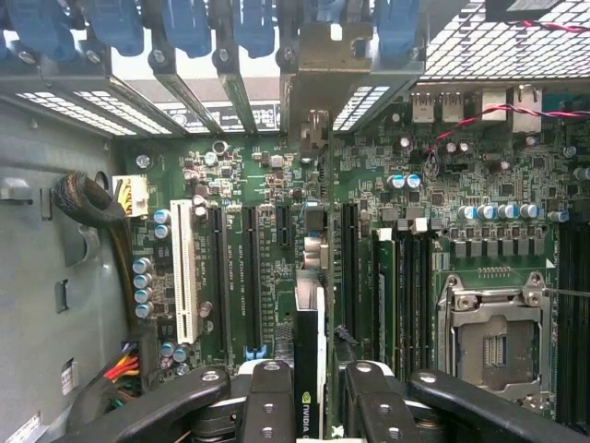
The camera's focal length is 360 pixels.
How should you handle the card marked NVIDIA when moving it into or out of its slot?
I should hold it by its edges and move it straight along the slot without twisting or bending it.
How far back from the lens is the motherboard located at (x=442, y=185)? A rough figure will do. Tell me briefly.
230 millimeters.
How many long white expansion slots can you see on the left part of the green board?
There is one long white expansion slot there.
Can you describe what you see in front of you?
I'm looking into an open computer case with a green circuit board covered in slots, capacitors and connectors. My dark gripper fingers are around a card marked NVIDIA near the middle. A metal-framed processor socket is on the right, and blue plastic pieces line the top edge.
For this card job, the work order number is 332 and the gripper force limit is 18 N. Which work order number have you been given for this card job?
The work order number is 332.
